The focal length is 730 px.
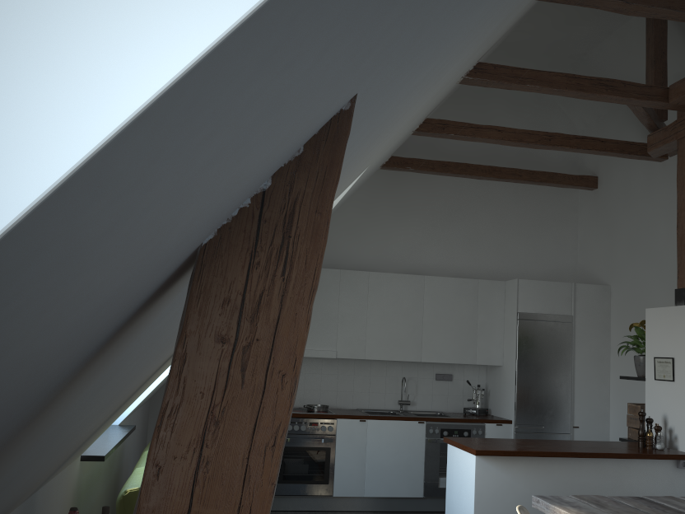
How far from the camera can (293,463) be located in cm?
694

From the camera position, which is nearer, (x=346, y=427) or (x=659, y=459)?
(x=659, y=459)

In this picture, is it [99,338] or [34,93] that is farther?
[99,338]

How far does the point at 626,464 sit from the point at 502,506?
3.19 ft

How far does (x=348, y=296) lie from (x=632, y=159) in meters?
3.27

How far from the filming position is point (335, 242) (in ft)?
26.3

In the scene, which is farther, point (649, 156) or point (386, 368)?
point (386, 368)

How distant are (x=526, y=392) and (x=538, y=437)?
0.47 meters

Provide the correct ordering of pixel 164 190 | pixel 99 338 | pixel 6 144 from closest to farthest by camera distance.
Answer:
pixel 6 144 < pixel 164 190 < pixel 99 338

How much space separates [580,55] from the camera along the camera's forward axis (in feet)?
25.2

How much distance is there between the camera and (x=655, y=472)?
16.8 feet

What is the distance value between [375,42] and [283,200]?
0.83 feet

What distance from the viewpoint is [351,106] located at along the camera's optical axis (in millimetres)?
927

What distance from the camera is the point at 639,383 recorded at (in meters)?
7.04

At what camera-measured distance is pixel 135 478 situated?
396cm

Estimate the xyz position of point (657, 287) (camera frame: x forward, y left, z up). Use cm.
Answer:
(686, -301, -29)

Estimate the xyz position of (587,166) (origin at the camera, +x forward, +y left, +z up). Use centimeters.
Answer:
(842, -286, 105)

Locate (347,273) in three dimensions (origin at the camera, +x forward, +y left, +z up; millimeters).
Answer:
(7529, -48, -166)

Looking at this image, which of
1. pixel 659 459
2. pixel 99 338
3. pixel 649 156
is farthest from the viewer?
pixel 649 156

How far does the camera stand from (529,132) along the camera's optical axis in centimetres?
663

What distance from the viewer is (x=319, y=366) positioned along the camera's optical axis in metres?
7.83

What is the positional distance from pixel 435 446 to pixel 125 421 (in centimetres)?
311

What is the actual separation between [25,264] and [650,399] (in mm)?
6100
